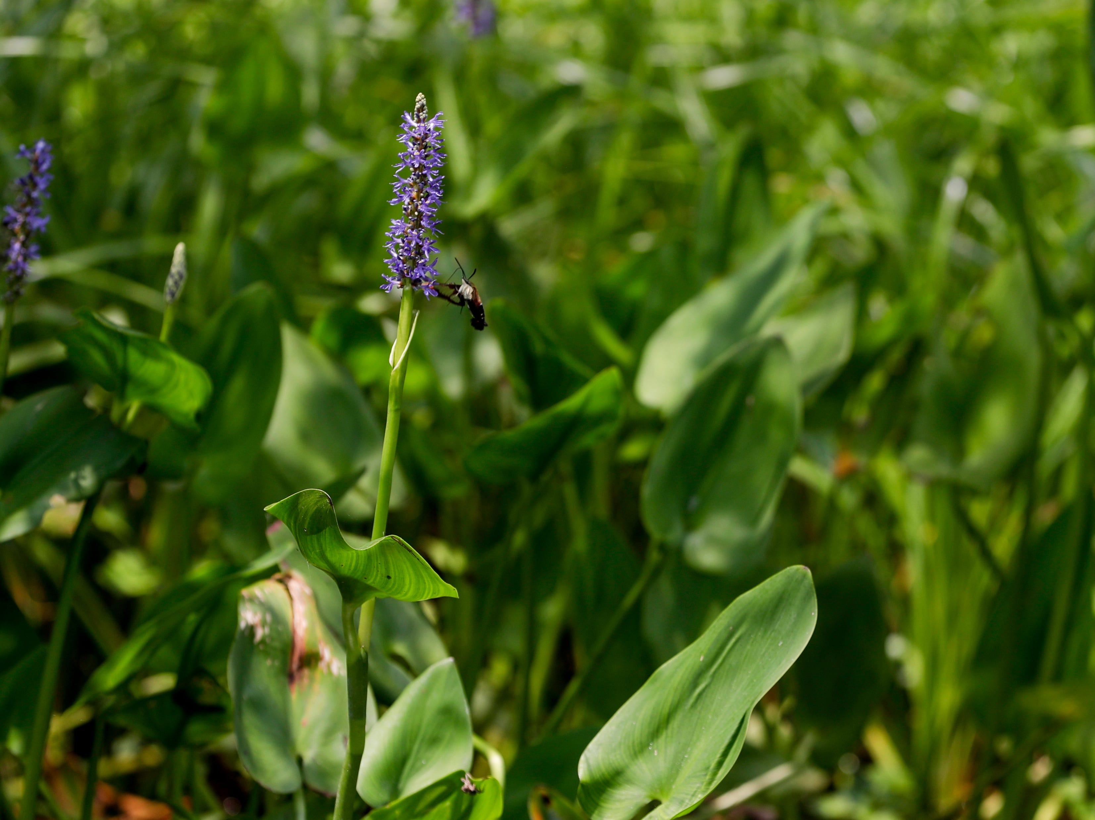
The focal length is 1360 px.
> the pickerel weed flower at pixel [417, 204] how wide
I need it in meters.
My estimate is 0.023 m.
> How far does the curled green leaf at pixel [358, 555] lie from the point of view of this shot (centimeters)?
Roughly 62.4 cm.
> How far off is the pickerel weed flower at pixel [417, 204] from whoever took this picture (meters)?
Depth: 0.606 m.
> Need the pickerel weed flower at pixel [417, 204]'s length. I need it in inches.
It's 3.3 in long.
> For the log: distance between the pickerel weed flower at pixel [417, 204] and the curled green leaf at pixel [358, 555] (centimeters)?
approx 16.2 cm
